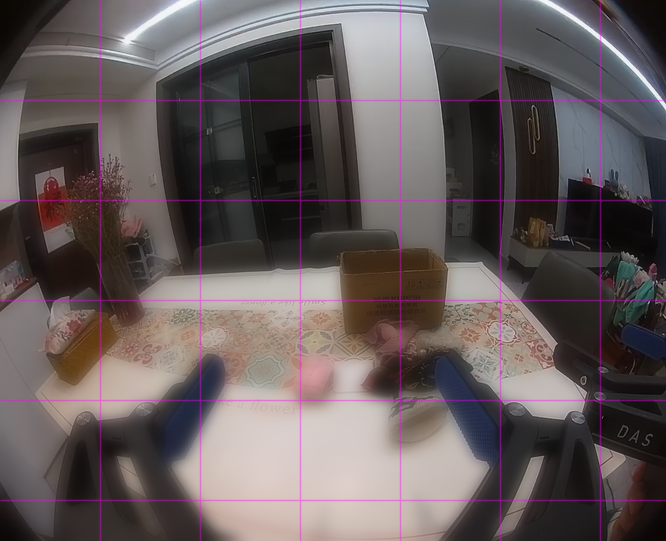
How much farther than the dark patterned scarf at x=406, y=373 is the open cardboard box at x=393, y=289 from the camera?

0.110 metres.

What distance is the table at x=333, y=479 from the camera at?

0.283 metres.

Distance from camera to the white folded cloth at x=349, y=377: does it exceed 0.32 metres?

Yes.

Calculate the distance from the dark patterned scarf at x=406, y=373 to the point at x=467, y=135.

3.994 metres.

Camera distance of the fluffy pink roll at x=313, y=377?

0.425 metres.

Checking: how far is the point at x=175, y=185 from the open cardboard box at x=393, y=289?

2.102 metres.

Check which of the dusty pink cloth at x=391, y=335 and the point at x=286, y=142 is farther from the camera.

The point at x=286, y=142.

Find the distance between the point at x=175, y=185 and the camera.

1.787 metres.

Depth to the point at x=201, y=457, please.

0.308 metres.

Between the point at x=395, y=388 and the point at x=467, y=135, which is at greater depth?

The point at x=467, y=135.

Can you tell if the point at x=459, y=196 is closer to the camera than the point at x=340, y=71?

No.

